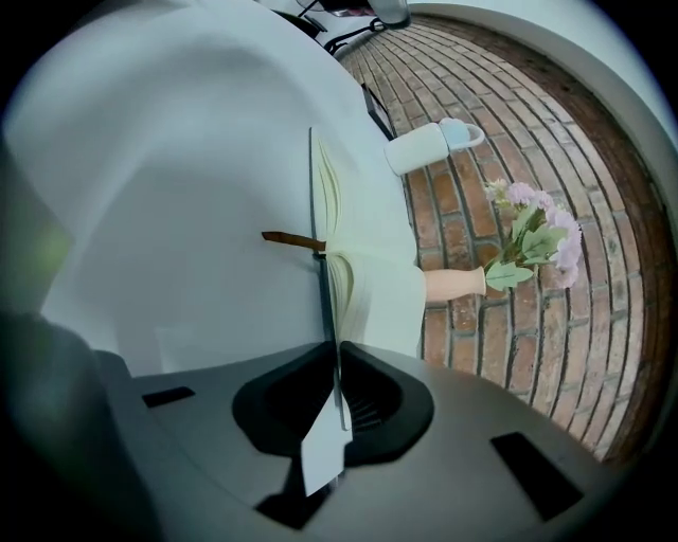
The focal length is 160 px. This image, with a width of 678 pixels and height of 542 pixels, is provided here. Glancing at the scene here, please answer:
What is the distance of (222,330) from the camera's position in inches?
2.71

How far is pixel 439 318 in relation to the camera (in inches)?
11.34

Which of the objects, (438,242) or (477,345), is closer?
(477,345)

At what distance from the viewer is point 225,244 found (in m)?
0.07

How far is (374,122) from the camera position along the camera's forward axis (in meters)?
0.32

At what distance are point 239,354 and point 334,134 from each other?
0.23m

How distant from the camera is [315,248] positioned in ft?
0.42

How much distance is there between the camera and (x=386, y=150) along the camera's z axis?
308mm

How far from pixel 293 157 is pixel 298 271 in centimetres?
9.6

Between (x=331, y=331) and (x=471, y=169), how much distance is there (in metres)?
0.43

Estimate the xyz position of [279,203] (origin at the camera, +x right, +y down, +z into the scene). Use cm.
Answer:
(-4.1, -4.3, 10.2)

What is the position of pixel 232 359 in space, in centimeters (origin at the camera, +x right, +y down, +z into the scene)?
(-5.9, 5.1, 7.1)

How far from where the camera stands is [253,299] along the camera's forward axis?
8.3 centimetres

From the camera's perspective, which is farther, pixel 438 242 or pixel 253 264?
pixel 438 242

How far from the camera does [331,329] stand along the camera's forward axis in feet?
0.42

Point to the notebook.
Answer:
(360, 275)

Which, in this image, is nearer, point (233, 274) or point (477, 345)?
point (233, 274)

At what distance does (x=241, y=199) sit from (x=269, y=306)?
0.07m
